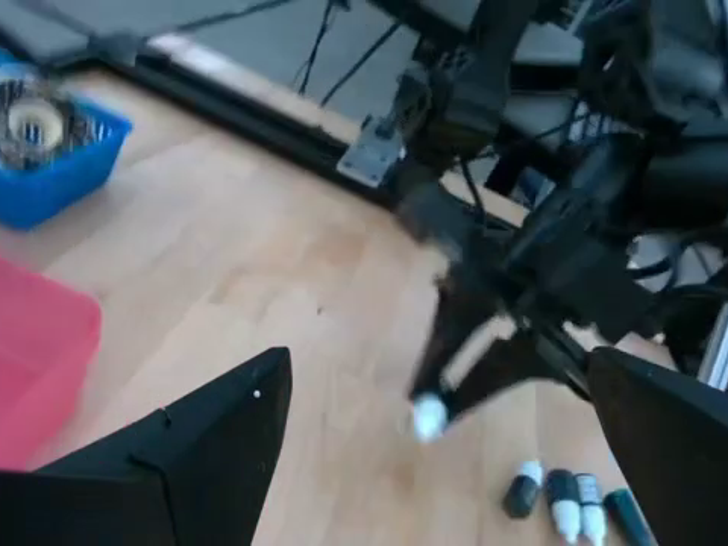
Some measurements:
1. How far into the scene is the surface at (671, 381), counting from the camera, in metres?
0.082 m
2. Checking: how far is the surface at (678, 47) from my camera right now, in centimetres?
24.7 cm
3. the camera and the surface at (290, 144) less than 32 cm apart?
no
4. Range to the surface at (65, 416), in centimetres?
26.4 cm
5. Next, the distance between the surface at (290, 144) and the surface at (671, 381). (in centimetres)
50.7 cm
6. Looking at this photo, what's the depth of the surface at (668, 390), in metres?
0.079 m
